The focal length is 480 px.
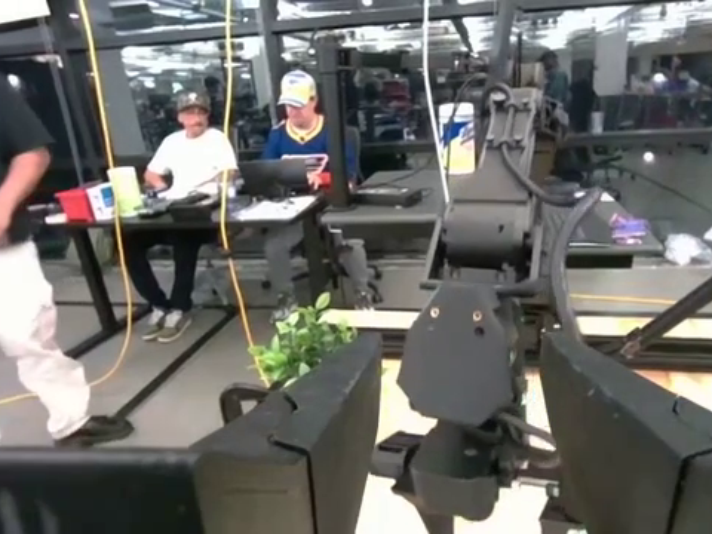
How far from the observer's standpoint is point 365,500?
0.532 meters

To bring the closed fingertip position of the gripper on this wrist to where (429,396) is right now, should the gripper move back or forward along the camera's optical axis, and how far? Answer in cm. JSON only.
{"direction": "forward", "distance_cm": 16.3}

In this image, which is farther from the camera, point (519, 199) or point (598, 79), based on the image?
point (598, 79)

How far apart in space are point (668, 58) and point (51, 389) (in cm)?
392.8

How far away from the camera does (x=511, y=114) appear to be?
1.278ft

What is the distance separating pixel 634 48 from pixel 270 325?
9.874 feet

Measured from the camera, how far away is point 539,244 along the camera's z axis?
1.071ft

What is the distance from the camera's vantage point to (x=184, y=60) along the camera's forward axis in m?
3.592

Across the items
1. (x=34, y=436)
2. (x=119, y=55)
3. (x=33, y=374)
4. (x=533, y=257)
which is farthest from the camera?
(x=119, y=55)

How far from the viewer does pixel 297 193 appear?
236.7 centimetres

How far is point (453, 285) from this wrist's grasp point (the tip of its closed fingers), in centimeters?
17.6

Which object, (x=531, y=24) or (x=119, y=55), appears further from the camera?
(x=119, y=55)

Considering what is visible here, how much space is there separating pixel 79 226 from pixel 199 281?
1.157 meters

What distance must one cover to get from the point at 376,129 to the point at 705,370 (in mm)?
2969

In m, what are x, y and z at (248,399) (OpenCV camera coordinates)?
(-0.153, 0.192, 0.709)

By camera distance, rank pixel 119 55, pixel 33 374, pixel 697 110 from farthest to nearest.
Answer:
1. pixel 119 55
2. pixel 697 110
3. pixel 33 374

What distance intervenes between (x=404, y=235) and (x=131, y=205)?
165.7cm

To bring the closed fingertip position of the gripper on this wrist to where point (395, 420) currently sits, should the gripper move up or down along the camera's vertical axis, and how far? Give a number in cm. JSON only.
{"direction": "down", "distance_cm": 19.0}

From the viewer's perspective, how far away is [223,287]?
338.9 centimetres

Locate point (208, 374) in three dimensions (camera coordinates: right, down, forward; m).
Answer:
(-0.728, 0.537, 2.473)

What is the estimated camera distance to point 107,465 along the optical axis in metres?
0.038

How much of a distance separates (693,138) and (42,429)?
4135 millimetres

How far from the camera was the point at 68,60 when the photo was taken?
362.5 cm

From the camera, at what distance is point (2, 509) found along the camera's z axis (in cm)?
4.0

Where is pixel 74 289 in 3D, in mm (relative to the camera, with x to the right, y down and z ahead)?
(-2038, 169, 3713)

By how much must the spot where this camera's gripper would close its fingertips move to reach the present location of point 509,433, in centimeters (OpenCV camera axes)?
(7.4, 8.3, 18.0)

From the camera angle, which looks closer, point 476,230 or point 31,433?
point 476,230
